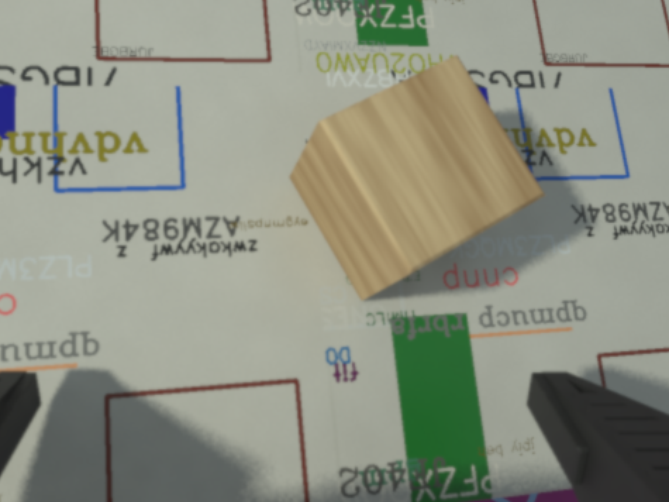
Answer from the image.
Q1. How far does the box at (213, 274) lie from the point of view of this shot? Tell me briefly.
A1. 15.1cm from the camera.

Q2. Please report the distance between the lens and the cube at (410, 175). Tell me briefly.
A2. 13.1cm, roughly.

Q3. What's the z-distance of pixel (421, 226) from the camera? Tell me briefly.
A3. Around 12.9cm.

Q4. Pixel (117, 176): more than 27cm from the lens or not? Reply YES or NO.
A4. NO

Q5. What is the direct line distance between the box at (213, 274) and the cube at (410, 175)? Tell me briefly.
A5. Roughly 5.1cm.

